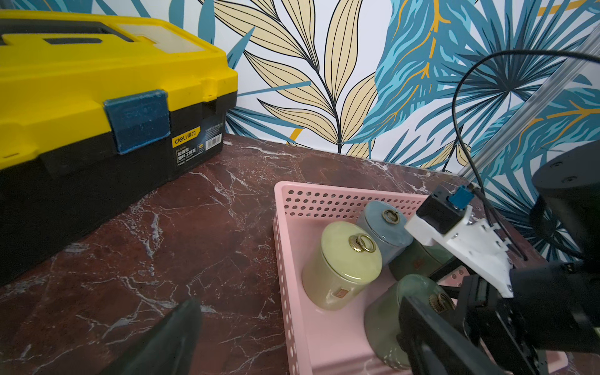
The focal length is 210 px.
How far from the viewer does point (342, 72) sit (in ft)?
1.62

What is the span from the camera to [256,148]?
0.49 meters

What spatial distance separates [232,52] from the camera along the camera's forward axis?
0.43m

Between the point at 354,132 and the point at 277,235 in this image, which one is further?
the point at 354,132

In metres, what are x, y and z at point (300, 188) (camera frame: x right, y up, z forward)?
(0.001, -0.003, 0.325)

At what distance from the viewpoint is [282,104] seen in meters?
0.51

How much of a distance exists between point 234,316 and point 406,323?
0.727 ft

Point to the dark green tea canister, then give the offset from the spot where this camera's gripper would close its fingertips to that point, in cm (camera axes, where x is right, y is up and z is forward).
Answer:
(385, 321), offset (10.3, -10.1, 15.7)

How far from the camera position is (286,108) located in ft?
1.71

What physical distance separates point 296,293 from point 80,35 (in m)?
0.35

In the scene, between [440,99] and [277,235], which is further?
[440,99]

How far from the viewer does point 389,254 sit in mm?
309

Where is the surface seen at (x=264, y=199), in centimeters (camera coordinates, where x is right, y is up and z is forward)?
(-6.5, -2.2, 39.4)

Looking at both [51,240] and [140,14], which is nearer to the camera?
[51,240]

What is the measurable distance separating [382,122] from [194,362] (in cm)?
61.8

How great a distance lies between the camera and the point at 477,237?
0.684 ft

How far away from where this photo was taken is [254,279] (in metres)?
0.29

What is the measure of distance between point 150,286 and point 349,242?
24.0 cm
